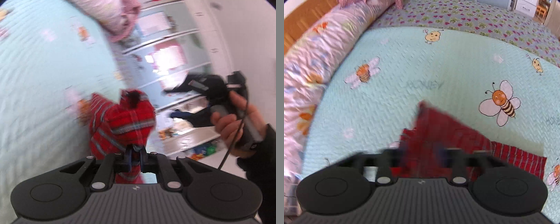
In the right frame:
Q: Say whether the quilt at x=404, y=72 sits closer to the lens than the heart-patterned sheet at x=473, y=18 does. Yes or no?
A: Yes
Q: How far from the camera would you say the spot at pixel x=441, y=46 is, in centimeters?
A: Approx. 51.1cm
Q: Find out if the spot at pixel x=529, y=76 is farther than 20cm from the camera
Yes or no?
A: Yes
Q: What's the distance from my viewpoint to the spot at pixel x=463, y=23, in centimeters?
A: Approx. 59.8cm
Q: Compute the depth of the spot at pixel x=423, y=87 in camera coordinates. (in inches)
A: Approx. 16.9in
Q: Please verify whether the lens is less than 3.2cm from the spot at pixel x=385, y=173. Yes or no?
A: No
